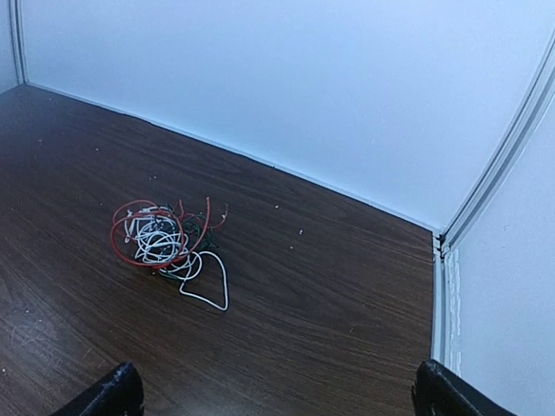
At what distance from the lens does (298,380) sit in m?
0.299

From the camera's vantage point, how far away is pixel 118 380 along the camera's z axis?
76mm

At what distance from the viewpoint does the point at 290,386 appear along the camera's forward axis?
292mm

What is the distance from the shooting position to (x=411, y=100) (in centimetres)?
45.4

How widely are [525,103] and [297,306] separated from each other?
0.450 meters

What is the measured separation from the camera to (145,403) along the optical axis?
0.808ft

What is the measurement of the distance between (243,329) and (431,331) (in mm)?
247

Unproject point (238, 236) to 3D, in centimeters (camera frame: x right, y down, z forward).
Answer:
(-5.3, 3.8, 43.3)

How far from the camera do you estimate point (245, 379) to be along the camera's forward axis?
28.8 cm

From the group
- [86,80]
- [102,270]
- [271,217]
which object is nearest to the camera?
[102,270]

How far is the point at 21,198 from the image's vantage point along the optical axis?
389mm

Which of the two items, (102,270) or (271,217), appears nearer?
(102,270)

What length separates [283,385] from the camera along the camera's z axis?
29.1cm

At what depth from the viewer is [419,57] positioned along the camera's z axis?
41.3 cm

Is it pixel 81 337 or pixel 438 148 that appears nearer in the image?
pixel 81 337

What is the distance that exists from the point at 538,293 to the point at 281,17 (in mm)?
514

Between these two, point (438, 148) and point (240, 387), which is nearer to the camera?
point (240, 387)

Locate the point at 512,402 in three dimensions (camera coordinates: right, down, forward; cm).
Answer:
(23.8, 19.4, 22.3)

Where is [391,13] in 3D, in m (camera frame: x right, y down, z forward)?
(0.166, -0.282, 0.391)

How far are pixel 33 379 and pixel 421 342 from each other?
444mm

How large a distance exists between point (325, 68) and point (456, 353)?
46.7 cm

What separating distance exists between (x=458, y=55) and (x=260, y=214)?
38.3 centimetres

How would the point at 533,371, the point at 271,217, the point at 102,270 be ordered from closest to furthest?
the point at 533,371 < the point at 102,270 < the point at 271,217
